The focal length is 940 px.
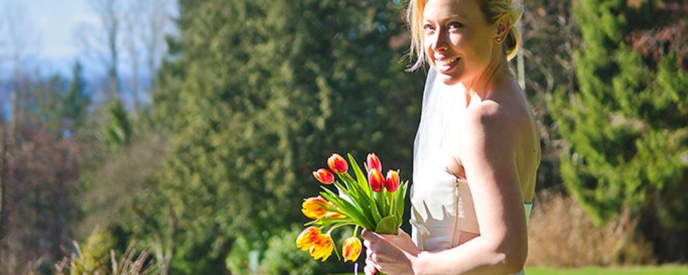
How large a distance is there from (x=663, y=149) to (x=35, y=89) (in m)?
17.6

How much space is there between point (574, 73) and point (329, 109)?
174 inches

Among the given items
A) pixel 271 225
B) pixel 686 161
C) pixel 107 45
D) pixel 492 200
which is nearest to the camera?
pixel 492 200

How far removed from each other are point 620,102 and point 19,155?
12299 mm

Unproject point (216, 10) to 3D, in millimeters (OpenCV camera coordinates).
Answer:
(-2655, -2643, 19601)

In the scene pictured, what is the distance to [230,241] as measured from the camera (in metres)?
20.1

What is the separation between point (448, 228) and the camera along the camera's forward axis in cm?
123

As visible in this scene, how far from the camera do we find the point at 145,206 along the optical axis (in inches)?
807

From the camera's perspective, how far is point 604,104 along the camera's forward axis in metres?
12.9

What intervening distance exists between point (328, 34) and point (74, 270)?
13.0 meters

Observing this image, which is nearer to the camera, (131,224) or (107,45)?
(131,224)

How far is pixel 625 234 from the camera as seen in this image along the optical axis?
12342 millimetres

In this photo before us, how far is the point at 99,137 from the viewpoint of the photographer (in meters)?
23.2

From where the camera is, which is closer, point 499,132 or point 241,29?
point 499,132

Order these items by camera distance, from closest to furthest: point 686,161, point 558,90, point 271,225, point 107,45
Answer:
point 686,161 < point 558,90 < point 271,225 < point 107,45

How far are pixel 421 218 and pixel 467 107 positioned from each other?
0.18 meters

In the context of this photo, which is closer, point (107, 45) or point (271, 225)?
point (271, 225)

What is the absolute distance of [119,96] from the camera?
25.7 m

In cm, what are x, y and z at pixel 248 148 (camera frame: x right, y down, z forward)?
(-187, 21, 1836)

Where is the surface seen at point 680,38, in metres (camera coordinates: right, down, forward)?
(4.56, -1.34, 12.71)

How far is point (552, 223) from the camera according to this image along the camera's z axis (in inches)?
483

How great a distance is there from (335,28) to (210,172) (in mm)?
4021

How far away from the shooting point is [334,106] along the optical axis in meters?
17.3
